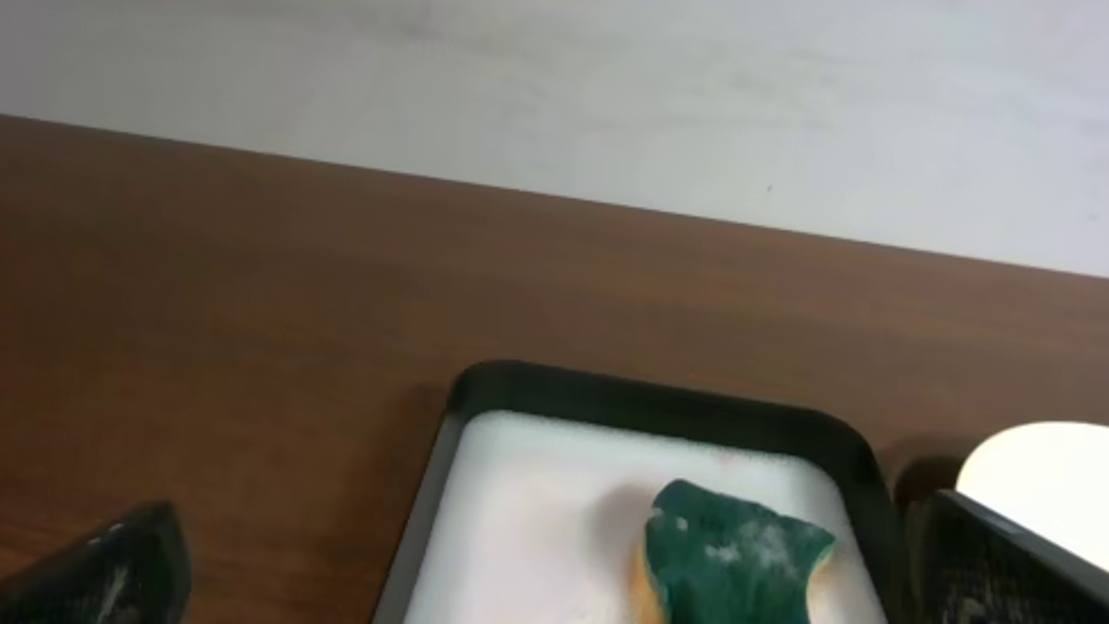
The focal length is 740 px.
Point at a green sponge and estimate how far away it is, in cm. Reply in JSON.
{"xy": [729, 556], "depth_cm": 26.5}
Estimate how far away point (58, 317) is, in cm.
38.9
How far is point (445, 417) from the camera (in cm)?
32.5
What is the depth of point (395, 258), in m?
0.484
